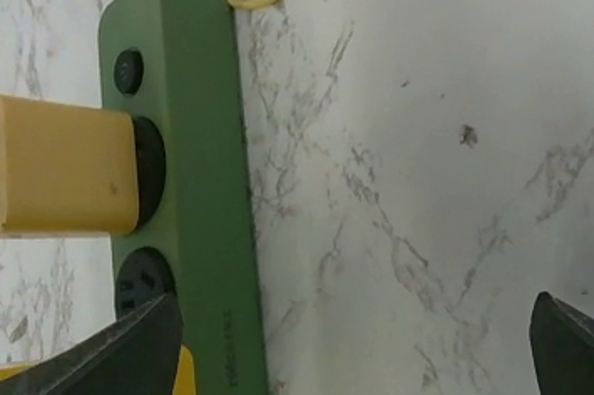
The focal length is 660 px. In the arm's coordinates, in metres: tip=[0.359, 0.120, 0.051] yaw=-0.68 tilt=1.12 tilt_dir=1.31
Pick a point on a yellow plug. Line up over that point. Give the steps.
Yellow plug: at (62, 161)
Where the gripper would land: (444, 308)
Gap right in the picture ≈ -0.098 m
Gap up in the picture ≈ 0.044 m
Picture right, in the arm's axes = (cos(yaw), sin(yaw)) = (cos(-0.68), sin(-0.68)) = (0.778, -0.629)
Picture up, in the arm's axes = (-sin(yaw), cos(yaw)) = (0.629, 0.778)
Move = gap right × picture right + gap up × picture up = -0.098 × (0.778, -0.629) + 0.044 × (0.629, 0.778) = (-0.049, 0.096) m
New position = tip + move = (0.359, 0.120) + (-0.049, 0.096) = (0.310, 0.216) m
Length of the move = √((-0.049)² + 0.096²) = 0.108 m
Lined up already (within 0.02 m)? 0.108 ≥ 0.02, so no
